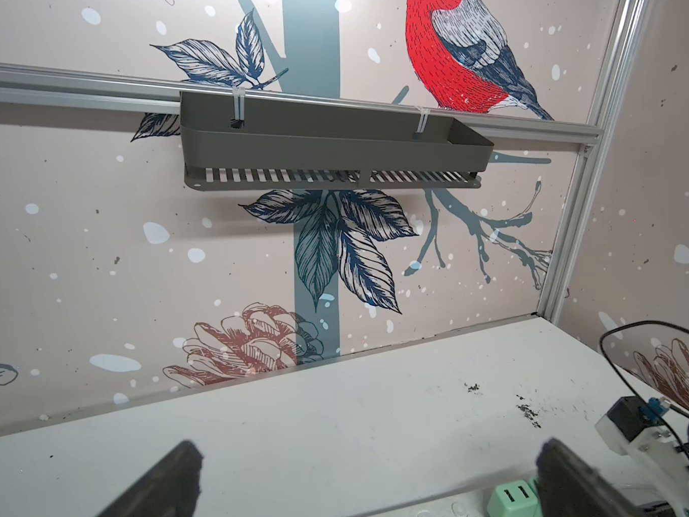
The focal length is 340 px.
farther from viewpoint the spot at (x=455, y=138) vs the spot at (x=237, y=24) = The spot at (x=455, y=138).
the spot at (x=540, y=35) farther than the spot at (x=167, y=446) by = 5.4 in.
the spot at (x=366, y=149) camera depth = 15.8 in.
